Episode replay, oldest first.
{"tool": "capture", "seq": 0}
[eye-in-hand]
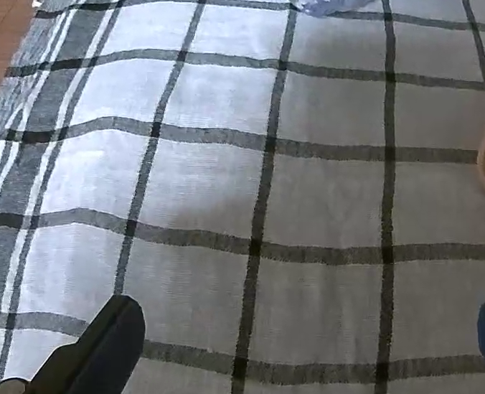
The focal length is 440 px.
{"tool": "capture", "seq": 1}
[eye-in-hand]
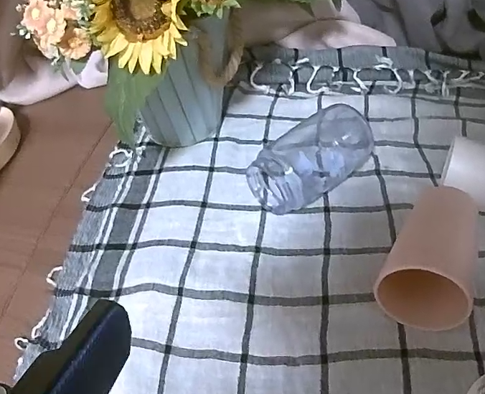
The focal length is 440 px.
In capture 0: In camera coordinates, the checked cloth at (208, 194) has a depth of 21.2 cm.
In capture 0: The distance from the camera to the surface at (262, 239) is 20.0 cm.
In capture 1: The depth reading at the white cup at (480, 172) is 35.9 cm.
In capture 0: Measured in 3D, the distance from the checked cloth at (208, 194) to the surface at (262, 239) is 3.4 cm.
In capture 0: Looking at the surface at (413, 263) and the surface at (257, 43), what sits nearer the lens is the surface at (413, 263).
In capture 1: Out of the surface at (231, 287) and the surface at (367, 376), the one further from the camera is the surface at (231, 287).
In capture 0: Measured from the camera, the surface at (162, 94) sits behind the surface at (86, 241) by 3.2 cm.
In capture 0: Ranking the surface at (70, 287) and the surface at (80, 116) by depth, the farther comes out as the surface at (80, 116).
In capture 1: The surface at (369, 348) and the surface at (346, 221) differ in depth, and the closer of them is the surface at (369, 348).
